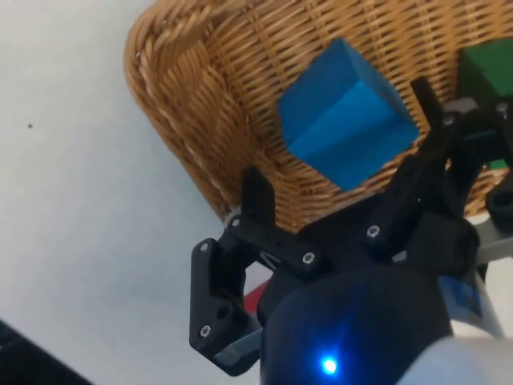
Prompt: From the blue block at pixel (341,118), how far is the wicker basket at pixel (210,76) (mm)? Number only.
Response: 82

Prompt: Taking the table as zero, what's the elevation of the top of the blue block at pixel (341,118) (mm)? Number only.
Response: 71

